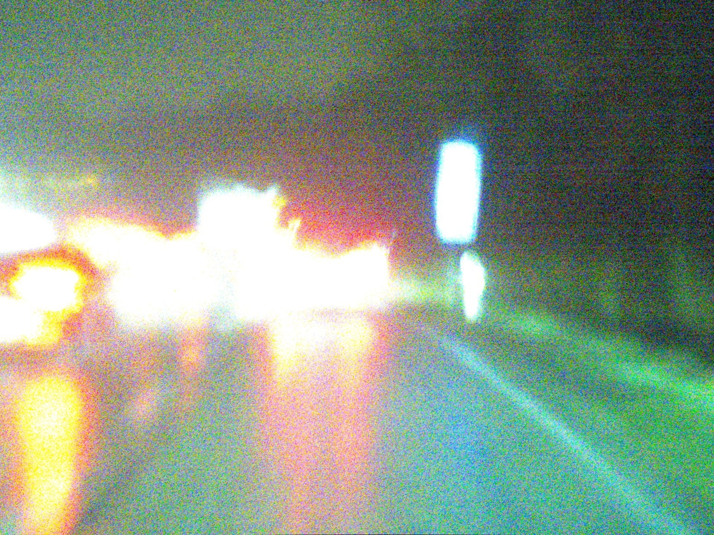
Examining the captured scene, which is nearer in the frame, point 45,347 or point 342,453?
point 342,453

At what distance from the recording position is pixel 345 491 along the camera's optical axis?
29.6 feet

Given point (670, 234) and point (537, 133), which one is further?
point (670, 234)

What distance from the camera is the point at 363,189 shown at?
33.0 metres

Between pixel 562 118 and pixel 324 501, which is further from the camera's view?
pixel 562 118

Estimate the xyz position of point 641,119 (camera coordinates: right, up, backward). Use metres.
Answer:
(6.80, 3.52, -36.54)

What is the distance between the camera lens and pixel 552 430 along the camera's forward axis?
11873mm

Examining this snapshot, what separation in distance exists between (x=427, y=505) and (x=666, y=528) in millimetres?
1302

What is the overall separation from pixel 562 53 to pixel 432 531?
2572cm

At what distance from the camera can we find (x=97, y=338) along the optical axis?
16.9 meters

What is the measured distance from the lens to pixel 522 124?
108 ft

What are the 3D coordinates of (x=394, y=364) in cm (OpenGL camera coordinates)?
(81, -207, -3297)

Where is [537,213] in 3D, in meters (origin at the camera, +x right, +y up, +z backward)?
(3.86, 1.15, -32.64)

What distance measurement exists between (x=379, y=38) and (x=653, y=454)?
2306 centimetres

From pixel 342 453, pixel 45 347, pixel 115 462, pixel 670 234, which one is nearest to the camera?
pixel 115 462

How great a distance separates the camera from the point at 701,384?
578 inches

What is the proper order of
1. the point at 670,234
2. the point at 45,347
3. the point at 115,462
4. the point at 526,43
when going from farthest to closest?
1. the point at 670,234
2. the point at 526,43
3. the point at 45,347
4. the point at 115,462

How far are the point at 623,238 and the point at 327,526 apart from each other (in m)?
25.5

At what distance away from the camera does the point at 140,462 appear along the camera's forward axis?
9.90 metres

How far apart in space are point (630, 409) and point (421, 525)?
530 centimetres

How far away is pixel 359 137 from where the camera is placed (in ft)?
108

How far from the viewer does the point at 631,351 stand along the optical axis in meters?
18.4

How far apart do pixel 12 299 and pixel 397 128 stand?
17450 millimetres
